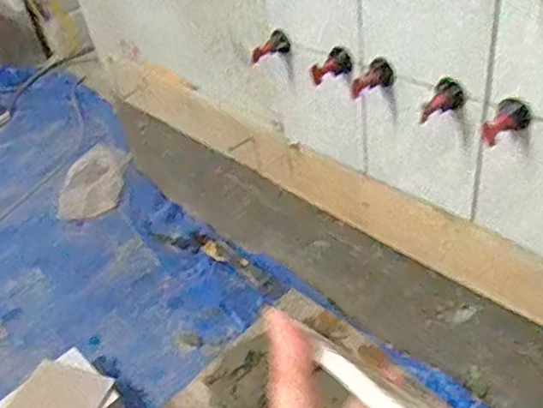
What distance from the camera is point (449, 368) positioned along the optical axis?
2.823 ft

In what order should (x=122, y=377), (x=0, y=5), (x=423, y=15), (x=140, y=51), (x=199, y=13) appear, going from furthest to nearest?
(x=0, y=5), (x=140, y=51), (x=122, y=377), (x=199, y=13), (x=423, y=15)

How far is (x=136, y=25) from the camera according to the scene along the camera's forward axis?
1.112 m

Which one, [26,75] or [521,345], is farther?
[26,75]

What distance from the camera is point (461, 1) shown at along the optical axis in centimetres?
50.6

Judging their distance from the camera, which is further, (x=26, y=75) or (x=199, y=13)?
(x=26, y=75)

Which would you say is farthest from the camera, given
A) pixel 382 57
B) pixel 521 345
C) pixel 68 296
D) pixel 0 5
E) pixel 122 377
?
pixel 0 5

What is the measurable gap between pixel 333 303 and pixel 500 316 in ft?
1.140

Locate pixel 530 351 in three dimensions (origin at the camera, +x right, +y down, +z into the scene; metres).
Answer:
(0.328, 0.187, 0.719)

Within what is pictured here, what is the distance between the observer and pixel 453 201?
651 mm

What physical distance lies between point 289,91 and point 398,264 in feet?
0.970

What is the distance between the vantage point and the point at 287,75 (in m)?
0.756

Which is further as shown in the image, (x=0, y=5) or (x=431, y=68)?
(x=0, y=5)

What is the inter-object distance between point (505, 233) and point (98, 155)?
113.1cm

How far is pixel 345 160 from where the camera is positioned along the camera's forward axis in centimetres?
76.0

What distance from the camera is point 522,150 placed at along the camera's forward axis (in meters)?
0.541

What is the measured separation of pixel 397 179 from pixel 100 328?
0.729 metres

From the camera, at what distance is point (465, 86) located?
1.812 ft

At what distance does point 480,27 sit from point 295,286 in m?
0.687

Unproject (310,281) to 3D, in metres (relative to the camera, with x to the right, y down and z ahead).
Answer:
(0.073, 0.145, 1.065)

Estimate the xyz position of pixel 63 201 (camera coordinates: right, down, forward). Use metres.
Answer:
(-0.533, -0.008, 1.458)

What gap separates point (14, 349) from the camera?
113.2 cm

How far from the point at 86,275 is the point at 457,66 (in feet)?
3.273
